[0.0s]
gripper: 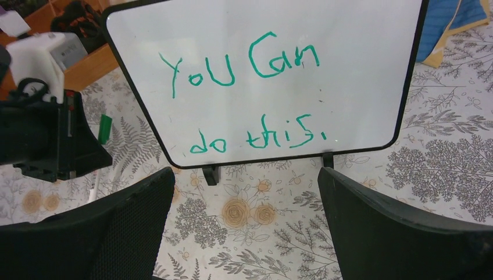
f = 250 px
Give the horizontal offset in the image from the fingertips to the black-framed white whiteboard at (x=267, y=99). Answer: right: 22 mm
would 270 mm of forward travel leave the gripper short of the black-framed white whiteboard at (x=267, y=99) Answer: no
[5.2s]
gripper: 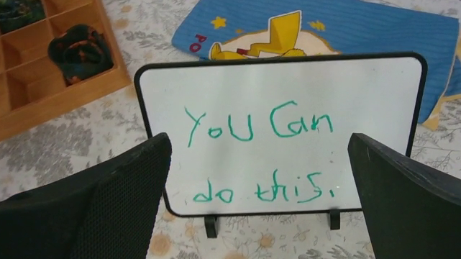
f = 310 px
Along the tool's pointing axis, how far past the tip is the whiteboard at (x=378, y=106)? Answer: 127 mm
